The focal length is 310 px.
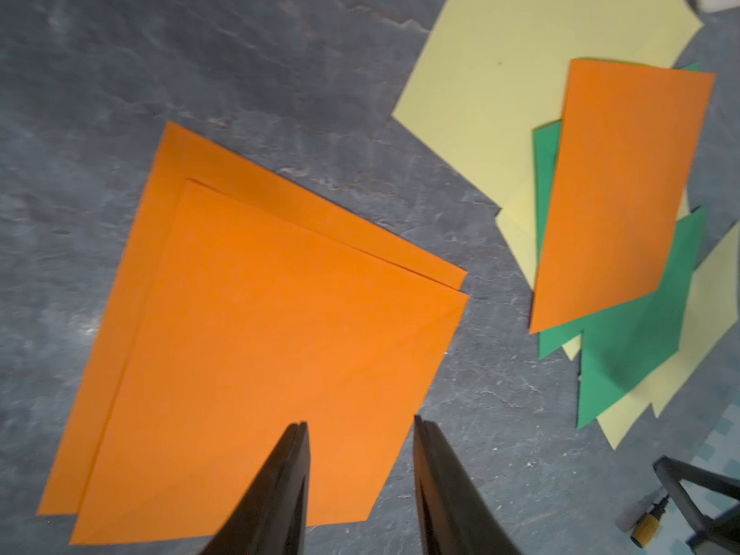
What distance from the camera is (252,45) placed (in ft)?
0.421

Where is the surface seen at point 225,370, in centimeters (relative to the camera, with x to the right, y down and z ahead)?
(-7.9, 4.7, 16.6)

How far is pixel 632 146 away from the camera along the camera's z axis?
257 mm

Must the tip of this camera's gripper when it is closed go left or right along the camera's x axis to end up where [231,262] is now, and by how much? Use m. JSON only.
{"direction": "left", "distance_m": 0.065}

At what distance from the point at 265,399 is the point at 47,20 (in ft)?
0.586

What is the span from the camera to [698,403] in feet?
1.743

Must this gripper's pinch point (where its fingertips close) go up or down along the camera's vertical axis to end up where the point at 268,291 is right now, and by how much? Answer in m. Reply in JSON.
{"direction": "up", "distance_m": 0.041}

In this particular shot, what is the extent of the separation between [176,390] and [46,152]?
112mm

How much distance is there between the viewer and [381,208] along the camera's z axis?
0.178 meters

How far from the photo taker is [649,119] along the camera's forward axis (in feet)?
0.839

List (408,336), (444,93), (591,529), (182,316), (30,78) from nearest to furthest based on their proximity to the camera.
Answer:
1. (30,78)
2. (182,316)
3. (444,93)
4. (408,336)
5. (591,529)

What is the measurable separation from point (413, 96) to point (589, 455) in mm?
461

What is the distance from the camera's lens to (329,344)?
0.622 feet

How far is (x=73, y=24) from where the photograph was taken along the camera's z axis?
10.4 centimetres

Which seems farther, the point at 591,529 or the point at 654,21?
the point at 591,529

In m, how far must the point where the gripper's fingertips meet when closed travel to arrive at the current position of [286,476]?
0.028

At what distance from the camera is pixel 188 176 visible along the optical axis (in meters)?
0.132

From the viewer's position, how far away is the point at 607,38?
212 mm

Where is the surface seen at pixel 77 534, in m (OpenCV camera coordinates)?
(-0.153, 0.126, 0.159)

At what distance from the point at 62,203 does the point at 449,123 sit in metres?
0.188

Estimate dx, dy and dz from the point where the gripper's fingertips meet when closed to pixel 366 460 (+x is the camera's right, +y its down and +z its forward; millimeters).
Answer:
(1, 79, 138)

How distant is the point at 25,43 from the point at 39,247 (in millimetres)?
69

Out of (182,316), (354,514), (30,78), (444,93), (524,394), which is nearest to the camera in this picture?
(30,78)

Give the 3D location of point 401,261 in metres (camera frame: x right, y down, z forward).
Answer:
(0.019, -0.010, 0.194)

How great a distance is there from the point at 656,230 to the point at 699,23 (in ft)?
0.518

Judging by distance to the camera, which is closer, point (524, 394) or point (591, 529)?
point (524, 394)

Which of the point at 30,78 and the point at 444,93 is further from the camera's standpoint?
the point at 444,93
